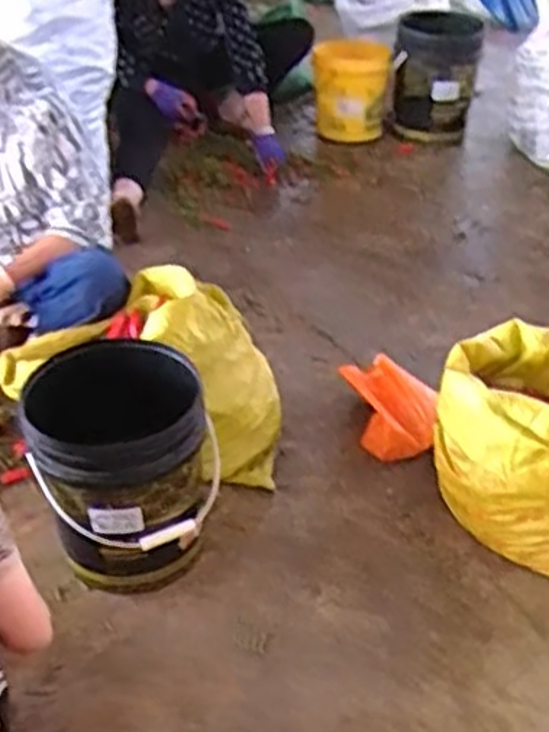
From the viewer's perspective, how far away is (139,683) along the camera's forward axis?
1.50 metres

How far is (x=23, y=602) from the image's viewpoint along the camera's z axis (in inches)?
49.30

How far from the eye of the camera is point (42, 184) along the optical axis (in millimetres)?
1852

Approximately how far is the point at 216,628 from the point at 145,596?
14.2 centimetres

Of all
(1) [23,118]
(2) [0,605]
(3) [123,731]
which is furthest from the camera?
(1) [23,118]

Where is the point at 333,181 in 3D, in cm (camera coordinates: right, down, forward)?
(18.1, -55.1, 284.4)

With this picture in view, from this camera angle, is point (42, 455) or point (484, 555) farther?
point (484, 555)

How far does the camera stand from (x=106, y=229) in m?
1.93

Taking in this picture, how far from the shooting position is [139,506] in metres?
1.49

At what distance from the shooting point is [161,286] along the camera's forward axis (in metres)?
1.80

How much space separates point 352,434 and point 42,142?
848mm

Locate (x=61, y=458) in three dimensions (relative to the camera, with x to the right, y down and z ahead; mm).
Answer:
(-335, 148, 1463)

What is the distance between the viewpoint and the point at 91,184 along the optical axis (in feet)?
6.21

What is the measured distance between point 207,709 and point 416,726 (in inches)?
13.41

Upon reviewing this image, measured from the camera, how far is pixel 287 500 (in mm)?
1805

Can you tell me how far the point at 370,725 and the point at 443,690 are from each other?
0.443ft

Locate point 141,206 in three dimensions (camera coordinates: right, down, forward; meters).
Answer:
(-0.366, -0.435, 2.622)

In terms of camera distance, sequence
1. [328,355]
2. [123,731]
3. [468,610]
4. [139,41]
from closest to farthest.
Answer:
1. [123,731]
2. [468,610]
3. [328,355]
4. [139,41]

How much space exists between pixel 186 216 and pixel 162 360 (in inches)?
41.13

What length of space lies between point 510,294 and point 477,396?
84.0cm

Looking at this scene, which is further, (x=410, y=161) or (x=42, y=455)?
(x=410, y=161)

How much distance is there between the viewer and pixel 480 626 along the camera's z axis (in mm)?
1555

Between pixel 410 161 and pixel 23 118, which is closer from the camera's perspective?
pixel 23 118
